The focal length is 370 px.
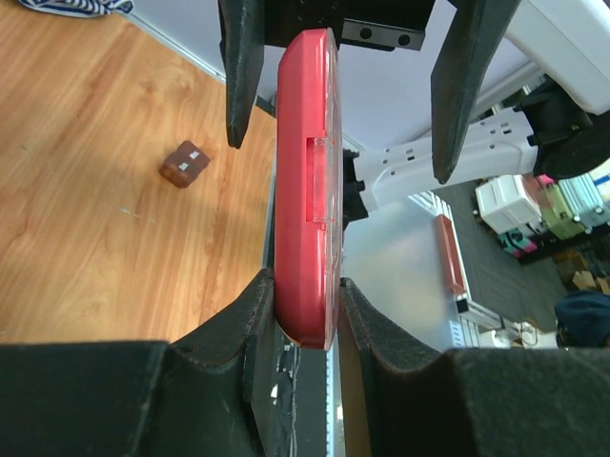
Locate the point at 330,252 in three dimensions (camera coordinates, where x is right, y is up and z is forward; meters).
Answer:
(0.007, -0.007, 0.126)

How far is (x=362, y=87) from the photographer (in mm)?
706

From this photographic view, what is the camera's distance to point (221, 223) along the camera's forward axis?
0.477 metres

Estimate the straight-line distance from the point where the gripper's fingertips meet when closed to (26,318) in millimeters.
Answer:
281

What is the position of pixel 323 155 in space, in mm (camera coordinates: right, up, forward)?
(4, 25, 123)

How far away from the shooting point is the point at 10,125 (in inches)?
13.92

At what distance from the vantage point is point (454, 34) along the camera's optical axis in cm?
15.7

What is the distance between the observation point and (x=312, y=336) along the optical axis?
4.73 inches

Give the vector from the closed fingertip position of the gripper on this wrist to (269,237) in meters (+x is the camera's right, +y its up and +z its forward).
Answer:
(-0.058, 0.011, 0.374)

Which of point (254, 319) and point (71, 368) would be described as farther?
point (254, 319)

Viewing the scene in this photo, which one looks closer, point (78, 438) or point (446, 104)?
point (78, 438)

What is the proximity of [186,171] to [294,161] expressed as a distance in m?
0.353

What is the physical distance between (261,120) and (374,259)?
31.5 centimetres

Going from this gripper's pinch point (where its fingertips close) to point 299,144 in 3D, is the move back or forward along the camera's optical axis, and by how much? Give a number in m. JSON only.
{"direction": "back", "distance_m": 0.025}

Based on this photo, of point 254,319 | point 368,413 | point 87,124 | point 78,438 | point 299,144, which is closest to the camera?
point 78,438

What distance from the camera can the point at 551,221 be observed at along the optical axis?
3579 millimetres

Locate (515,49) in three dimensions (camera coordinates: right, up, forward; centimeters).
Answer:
(34.7, 30.9, 62.5)

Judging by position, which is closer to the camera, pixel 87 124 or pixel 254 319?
pixel 254 319

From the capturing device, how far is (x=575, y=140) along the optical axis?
366mm

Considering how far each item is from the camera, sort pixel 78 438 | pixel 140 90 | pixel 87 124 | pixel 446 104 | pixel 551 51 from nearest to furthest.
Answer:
pixel 78 438 → pixel 446 104 → pixel 551 51 → pixel 87 124 → pixel 140 90

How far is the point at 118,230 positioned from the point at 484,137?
40.4 cm

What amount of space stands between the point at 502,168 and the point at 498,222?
11.597ft

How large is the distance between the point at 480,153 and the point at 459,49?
28.4cm

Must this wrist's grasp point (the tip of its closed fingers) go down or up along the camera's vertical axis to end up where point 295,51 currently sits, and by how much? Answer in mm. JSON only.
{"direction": "up", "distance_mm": 81}

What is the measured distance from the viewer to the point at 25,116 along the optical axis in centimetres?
36.7

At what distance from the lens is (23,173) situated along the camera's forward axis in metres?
0.344

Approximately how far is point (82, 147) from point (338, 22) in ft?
1.095
